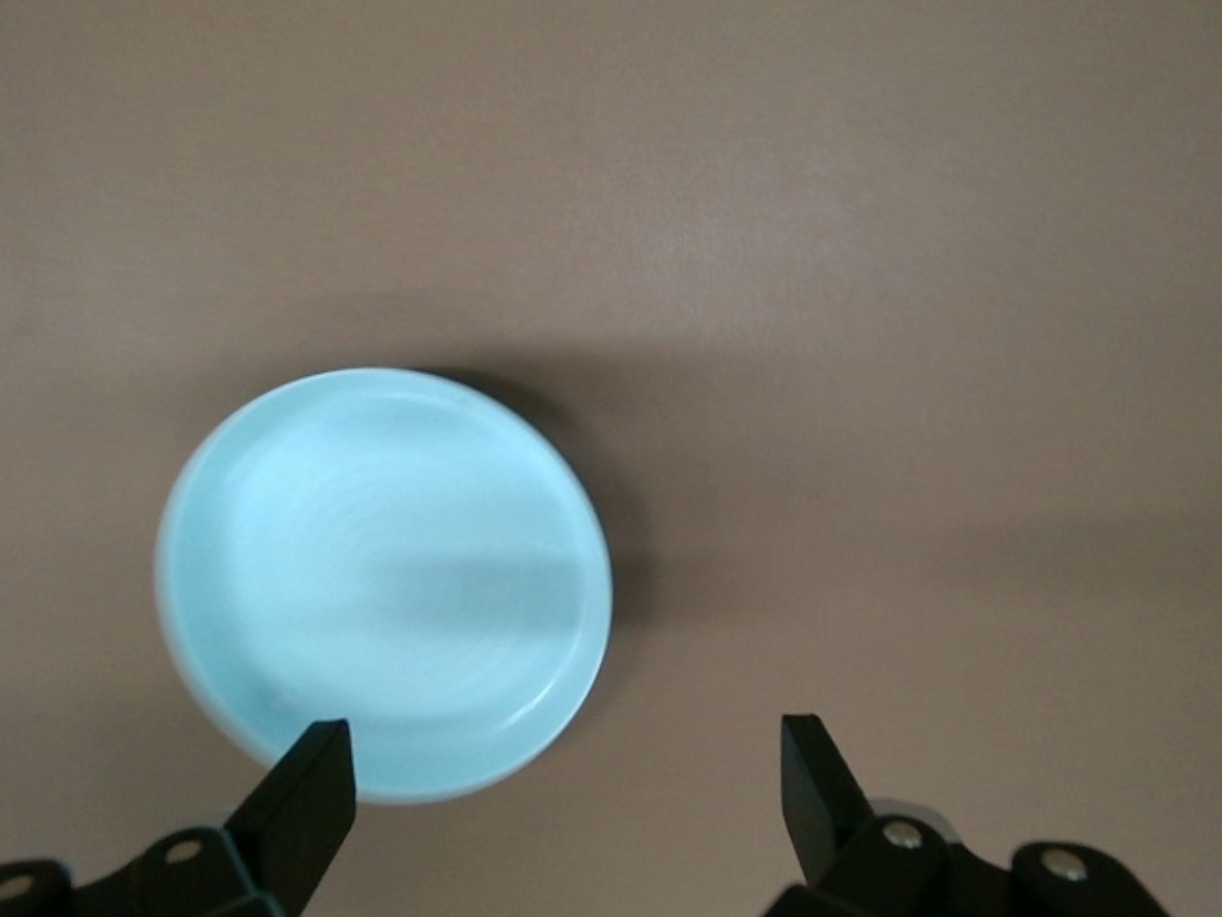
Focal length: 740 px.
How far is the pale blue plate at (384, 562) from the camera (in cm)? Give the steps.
Physical span ≈ 18.9 cm
Opposite edges: (171, 500), (599, 662)
Apparent span = √((599 − 171)² + (662 − 500)²) = 458 px
Distance = focal length × physical span / apparent span = 740 × 18.9 / 458 = 30.5 cm
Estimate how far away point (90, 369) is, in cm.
29.6
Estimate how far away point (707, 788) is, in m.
0.329
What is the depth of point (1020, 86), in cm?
26.4
